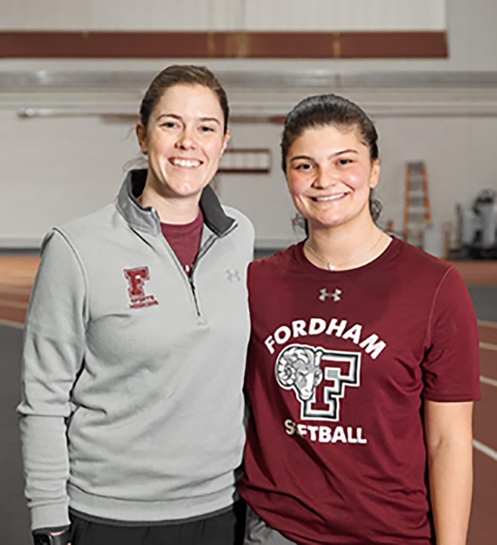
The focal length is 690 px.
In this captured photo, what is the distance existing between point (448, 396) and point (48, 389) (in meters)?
1.04

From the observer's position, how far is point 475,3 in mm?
17109

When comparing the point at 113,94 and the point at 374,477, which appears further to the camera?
the point at 113,94

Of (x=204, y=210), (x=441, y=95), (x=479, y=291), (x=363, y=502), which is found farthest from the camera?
(x=441, y=95)

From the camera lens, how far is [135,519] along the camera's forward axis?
184 centimetres

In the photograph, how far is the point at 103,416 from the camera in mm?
1832

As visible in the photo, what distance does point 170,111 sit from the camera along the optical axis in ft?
6.26

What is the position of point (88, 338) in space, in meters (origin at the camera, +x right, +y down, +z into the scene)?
(-0.43, 0.17, 1.83)

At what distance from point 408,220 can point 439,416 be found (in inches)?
627

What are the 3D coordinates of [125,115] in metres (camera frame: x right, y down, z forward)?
(-3.10, -3.96, 17.38)

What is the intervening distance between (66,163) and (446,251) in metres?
9.74

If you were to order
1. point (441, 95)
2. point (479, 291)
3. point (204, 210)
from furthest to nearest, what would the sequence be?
point (441, 95), point (479, 291), point (204, 210)

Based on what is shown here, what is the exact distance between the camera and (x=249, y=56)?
16.9 m

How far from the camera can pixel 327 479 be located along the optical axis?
1.74 meters

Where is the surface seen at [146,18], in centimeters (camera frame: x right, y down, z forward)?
(-254, -630, 1703)

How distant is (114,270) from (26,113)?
16989 mm

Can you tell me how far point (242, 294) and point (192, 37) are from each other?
16099mm

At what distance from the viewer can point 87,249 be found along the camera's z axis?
5.87 ft

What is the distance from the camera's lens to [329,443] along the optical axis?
173cm

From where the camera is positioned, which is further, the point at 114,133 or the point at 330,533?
the point at 114,133

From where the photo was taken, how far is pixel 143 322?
70.9 inches

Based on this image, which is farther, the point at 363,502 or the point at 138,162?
the point at 138,162

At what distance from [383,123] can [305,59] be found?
252cm
